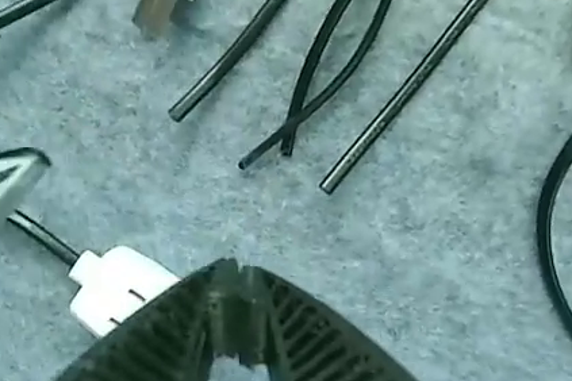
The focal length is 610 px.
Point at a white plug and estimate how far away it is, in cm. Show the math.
Location: (116, 288)
Opposite edges: (71, 310), (145, 256)
Size in the image = √((145 − 71)² + (310 − 256)²) = 92 px
True size ≈ 3.1 cm
Depth = focal length × true size / size in the image = 610 × 3.1 / 92 = 20.6 cm
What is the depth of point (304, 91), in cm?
21.1
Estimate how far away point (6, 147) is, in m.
0.230
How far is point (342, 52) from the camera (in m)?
0.214
